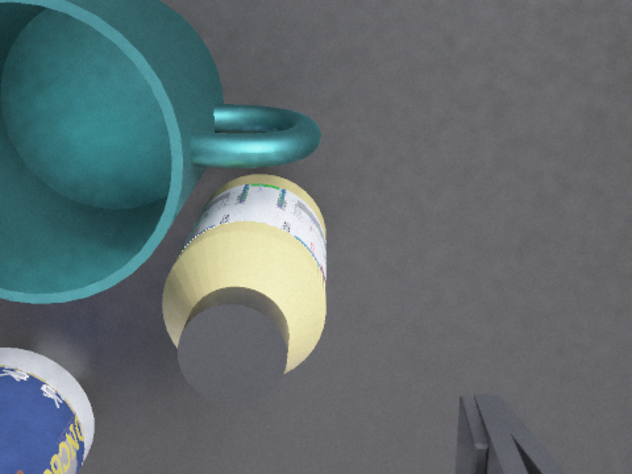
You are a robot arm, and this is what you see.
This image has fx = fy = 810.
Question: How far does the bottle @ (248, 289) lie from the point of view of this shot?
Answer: 226 millimetres

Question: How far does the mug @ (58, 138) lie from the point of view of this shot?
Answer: 303 millimetres

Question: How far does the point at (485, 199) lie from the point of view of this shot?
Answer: 312 millimetres

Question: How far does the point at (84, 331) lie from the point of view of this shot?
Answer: 332 millimetres

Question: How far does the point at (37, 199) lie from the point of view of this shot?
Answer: 293 millimetres

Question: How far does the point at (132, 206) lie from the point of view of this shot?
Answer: 310 millimetres

